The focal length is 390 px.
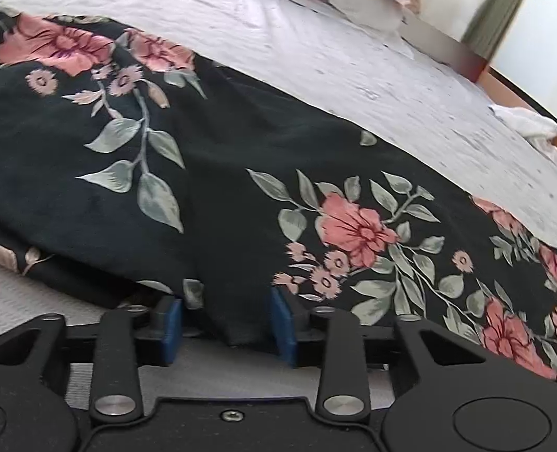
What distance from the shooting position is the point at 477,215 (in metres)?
0.388

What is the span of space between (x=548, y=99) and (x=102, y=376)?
171.5 centimetres

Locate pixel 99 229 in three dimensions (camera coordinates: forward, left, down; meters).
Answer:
(0.165, 0.082, 0.003)

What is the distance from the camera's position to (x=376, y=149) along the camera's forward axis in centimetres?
36.9

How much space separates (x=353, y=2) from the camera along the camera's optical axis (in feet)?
3.806

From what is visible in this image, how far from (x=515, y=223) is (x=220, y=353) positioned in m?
0.411

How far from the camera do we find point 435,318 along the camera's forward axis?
233 millimetres

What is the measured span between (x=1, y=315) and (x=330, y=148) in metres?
0.275

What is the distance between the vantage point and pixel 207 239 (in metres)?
0.199

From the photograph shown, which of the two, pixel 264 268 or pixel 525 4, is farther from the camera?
pixel 525 4

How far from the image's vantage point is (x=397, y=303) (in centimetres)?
23.0

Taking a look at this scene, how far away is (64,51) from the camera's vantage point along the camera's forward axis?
0.829 ft

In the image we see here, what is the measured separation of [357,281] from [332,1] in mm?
1220

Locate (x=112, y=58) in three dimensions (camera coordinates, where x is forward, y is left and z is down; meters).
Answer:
(0.273, 0.132, -0.135)

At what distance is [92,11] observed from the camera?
15.32 inches

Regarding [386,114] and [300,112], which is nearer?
[300,112]

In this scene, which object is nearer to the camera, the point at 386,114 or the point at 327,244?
the point at 327,244
